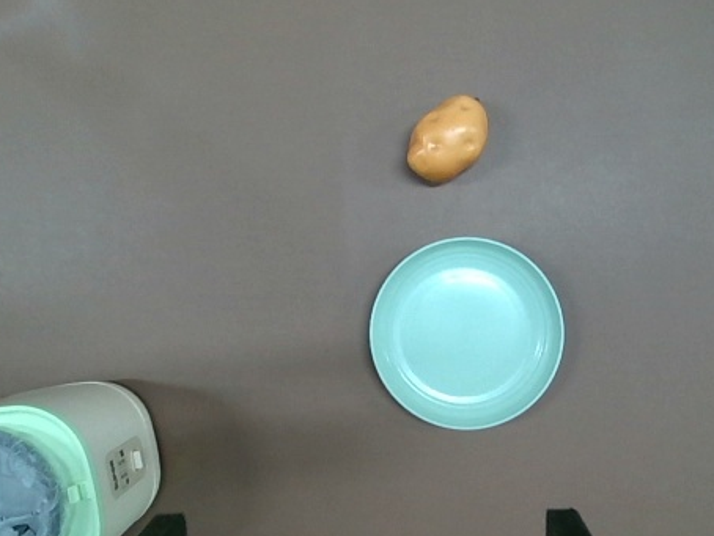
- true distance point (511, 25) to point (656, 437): 46 cm
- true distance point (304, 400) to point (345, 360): 6 cm
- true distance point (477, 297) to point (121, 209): 39 cm
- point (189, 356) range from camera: 67 cm
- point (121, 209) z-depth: 68 cm
